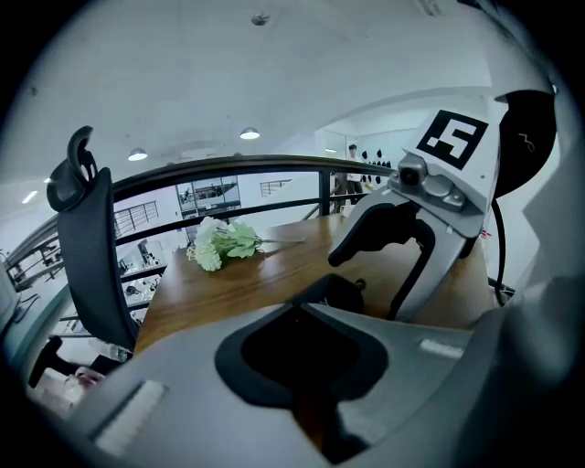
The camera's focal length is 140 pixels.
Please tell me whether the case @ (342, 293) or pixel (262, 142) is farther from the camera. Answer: Pixel (262, 142)
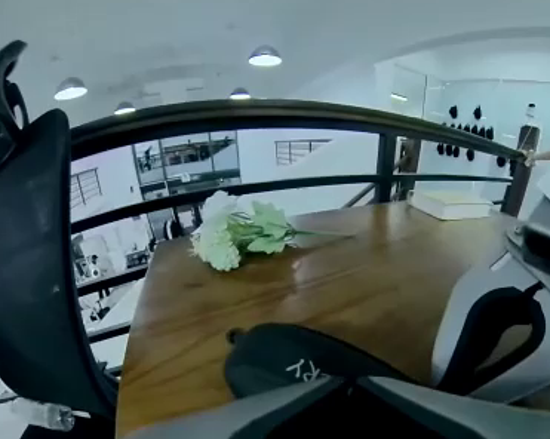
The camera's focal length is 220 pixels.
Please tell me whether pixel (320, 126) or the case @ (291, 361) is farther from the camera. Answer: Pixel (320, 126)
